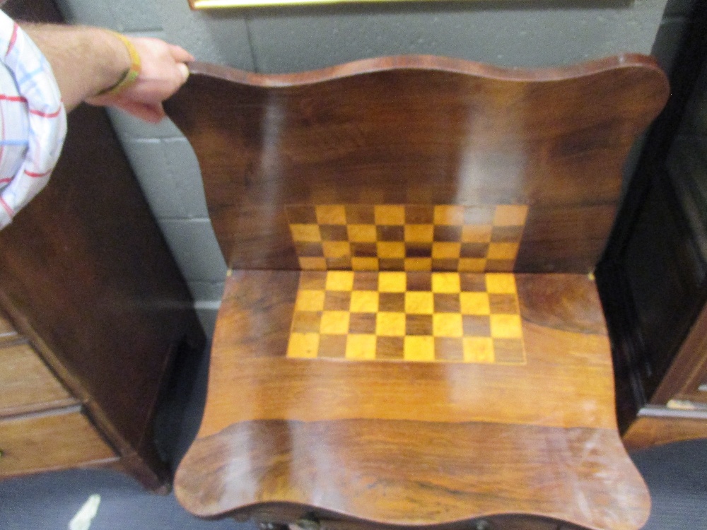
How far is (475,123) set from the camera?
29.5 inches

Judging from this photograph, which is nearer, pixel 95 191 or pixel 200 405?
pixel 95 191

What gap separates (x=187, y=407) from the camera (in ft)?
4.77

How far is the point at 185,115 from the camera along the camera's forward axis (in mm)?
772

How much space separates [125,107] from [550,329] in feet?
2.52

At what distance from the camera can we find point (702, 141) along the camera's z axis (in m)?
0.94

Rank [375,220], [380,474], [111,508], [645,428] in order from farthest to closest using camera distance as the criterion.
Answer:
[111,508]
[645,428]
[375,220]
[380,474]

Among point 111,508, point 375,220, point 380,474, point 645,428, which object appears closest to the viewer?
point 380,474

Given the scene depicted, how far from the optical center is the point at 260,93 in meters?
0.72

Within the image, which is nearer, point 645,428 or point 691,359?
point 691,359

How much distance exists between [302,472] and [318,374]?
164 mm

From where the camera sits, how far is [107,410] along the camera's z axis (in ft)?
3.39

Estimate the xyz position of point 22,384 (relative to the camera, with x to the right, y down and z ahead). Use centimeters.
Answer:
(-58, 21, 92)

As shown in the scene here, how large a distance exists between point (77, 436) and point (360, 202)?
0.74 m

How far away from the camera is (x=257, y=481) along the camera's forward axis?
2.49ft

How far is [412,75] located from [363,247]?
35cm

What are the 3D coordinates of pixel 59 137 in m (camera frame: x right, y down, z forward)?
(-0.29, -0.13, 0.52)

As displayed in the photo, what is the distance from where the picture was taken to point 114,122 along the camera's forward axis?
3.58ft

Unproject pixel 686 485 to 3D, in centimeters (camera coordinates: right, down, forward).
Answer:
(79, 52, 123)

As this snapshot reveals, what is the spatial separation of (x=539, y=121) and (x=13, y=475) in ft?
4.16

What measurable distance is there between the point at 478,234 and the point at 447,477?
1.33 ft

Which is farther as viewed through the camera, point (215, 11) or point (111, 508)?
point (111, 508)

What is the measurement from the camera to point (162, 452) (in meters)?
1.35
